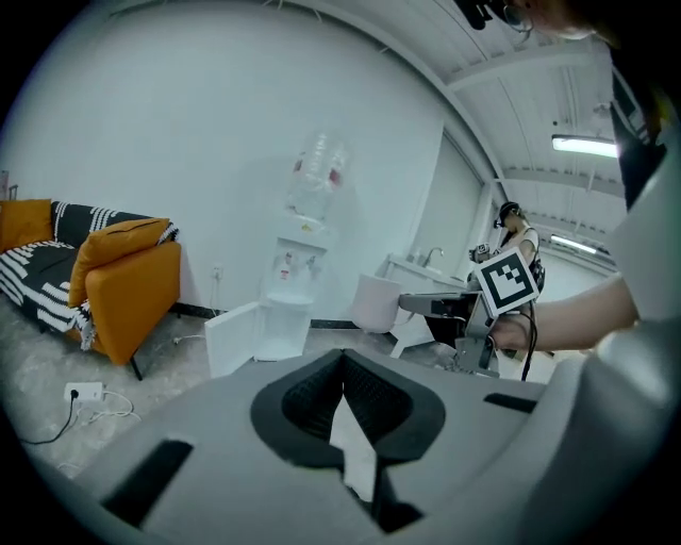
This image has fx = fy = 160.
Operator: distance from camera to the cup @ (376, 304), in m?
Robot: The cup @ (376, 304) sits about 0.256 meters away.
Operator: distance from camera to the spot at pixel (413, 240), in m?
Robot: The spot at pixel (413, 240) sits about 1.471 meters away.
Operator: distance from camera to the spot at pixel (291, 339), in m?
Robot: The spot at pixel (291, 339) sits about 0.915 meters away.
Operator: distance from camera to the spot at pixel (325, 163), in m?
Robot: The spot at pixel (325, 163) sits about 0.682 meters away.
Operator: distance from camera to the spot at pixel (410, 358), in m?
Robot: The spot at pixel (410, 358) sits about 1.284 meters away.
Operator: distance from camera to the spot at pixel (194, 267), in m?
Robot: The spot at pixel (194, 267) sits about 0.834 meters away.
